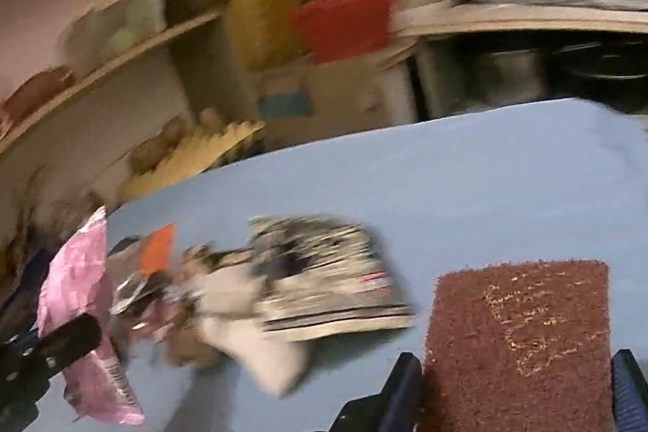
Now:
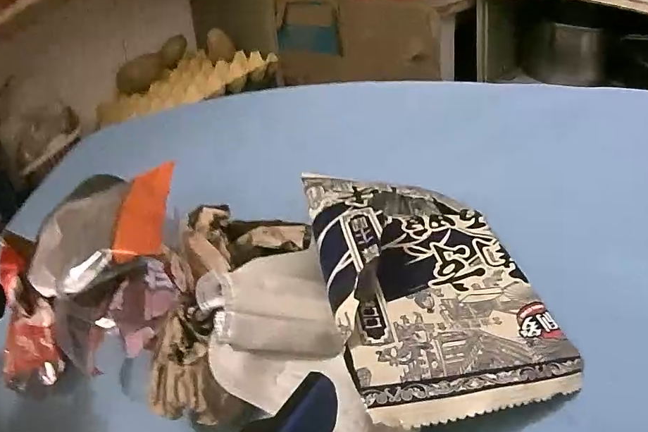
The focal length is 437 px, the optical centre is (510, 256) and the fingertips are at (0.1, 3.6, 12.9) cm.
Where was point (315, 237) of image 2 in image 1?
[256, 256]
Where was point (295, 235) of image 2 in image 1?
[250, 256]
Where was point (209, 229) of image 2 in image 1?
[197, 256]
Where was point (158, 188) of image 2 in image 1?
[166, 239]
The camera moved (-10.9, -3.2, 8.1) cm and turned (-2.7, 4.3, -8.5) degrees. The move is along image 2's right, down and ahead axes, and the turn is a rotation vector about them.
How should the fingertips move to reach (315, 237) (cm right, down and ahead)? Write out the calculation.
Match in image 1: (256, 256)
Lens distortion: too large to triangulate
Depth by eye ≈ 14.4 cm
Right of the camera ≈ -6.9 cm
Down from the camera ≈ -0.6 cm
From the fingertips = (right, down, depth) − fingertips = (-6.9, -0.6, 14.4) − (0.1, 3.6, 12.9) = (-7.0, -4.2, 1.5) cm
Would the fingertips close on that exact spot? no
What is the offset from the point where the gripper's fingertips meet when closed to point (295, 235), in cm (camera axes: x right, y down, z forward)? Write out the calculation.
Match in image 1: (250, 256)
Lens distortion: too large to triangulate
Depth by eye ≈ 17.5 cm
Right of the camera ≈ -9.4 cm
Down from the camera ≈ -0.9 cm
From the fingertips = (right, down, depth) − fingertips = (-9.4, -0.9, 17.5) − (0.1, 3.6, 12.9) = (-9.5, -4.5, 4.6) cm
Would the fingertips close on that exact spot? no
